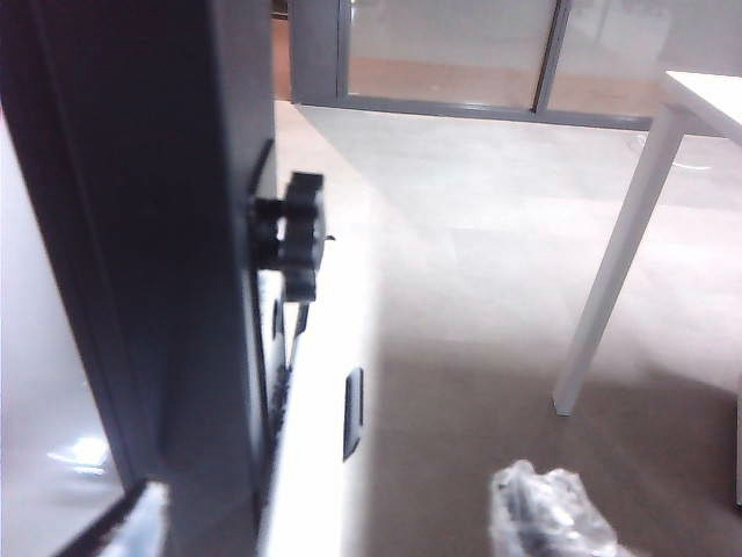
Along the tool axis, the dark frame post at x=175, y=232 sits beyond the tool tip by 0.6 cm.
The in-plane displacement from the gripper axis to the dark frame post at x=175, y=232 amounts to 2.0 cm left and 4.7 cm up.
